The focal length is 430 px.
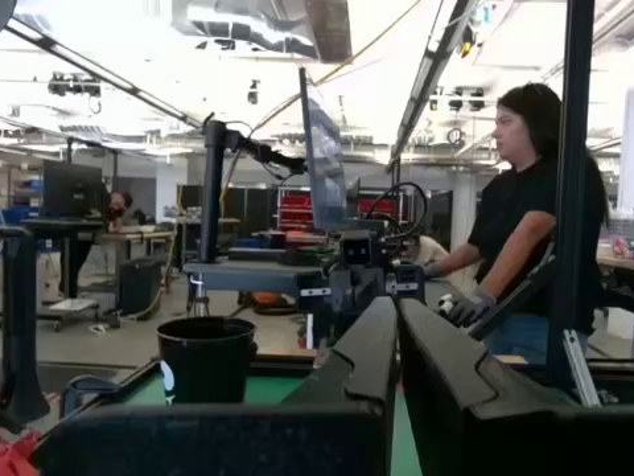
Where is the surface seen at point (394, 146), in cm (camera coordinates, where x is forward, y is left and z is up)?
(523.8, -96.4, 113.6)

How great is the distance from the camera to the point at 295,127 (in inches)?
210.55

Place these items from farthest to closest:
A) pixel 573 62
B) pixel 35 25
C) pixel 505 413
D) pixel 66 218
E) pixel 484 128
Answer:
pixel 484 128 > pixel 66 218 > pixel 35 25 > pixel 573 62 > pixel 505 413

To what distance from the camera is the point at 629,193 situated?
3.361m

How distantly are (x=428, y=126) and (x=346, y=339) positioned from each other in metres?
5.480

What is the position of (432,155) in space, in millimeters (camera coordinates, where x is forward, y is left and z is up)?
(5307, -1468, 1045)

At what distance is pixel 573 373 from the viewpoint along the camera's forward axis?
2.192 feet

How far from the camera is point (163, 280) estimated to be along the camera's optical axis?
5205 millimetres

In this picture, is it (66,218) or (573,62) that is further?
(66,218)

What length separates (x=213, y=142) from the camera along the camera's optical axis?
4.041 ft

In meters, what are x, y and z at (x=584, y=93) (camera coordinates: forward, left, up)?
(0.690, -0.459, 0.249)

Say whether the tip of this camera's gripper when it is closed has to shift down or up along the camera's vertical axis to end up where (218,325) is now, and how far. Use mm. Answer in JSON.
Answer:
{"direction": "down", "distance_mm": 123}

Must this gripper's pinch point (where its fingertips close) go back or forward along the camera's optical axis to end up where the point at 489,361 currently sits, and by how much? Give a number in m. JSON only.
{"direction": "back", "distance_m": 0.040}

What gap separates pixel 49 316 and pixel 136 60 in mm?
2648

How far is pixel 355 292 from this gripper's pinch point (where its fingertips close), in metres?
0.466

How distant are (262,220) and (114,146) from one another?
2238 mm

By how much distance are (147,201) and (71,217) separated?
120.1cm

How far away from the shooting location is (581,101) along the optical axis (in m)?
0.692

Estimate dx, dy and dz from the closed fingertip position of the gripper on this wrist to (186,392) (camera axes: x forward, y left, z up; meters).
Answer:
(0.501, 0.199, -0.193)

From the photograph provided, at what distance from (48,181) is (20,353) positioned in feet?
8.141

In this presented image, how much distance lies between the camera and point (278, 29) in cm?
374.5

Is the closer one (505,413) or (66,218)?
(505,413)

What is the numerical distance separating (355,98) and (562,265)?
469.6 cm

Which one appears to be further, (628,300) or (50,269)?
(50,269)

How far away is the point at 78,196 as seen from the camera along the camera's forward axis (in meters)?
4.668

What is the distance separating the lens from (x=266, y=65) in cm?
483.8

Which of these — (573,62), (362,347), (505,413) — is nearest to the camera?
(505,413)
